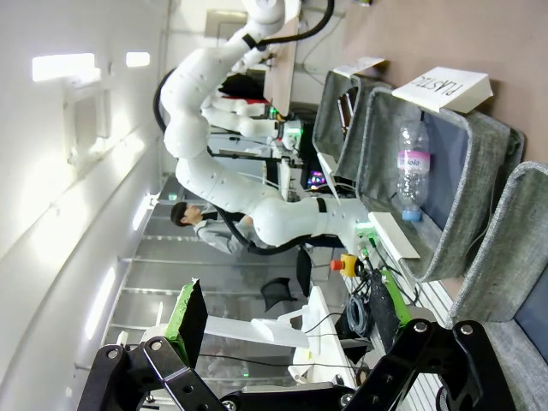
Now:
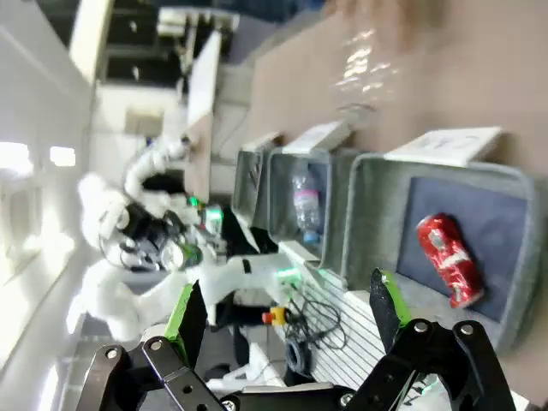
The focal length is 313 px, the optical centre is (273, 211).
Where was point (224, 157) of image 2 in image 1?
[309, 67]
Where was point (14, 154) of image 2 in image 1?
[79, 63]
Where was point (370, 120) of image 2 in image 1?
[526, 83]
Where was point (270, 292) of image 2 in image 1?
[345, 242]
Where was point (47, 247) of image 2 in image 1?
[115, 148]
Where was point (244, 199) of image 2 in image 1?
[329, 131]
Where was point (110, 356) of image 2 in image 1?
on the gripper
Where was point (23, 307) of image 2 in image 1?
[84, 212]
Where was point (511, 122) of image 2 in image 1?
out of view
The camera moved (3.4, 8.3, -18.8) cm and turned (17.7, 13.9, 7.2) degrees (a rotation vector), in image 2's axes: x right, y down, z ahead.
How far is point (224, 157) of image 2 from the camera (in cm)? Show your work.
In image 1: (309, 67)
Lens distortion: too large to triangulate
Estimated depth ~ 218.4 cm
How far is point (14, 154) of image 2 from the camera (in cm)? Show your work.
In image 1: (79, 63)
Lens distortion: too large to triangulate
Estimated depth ~ 214.6 cm
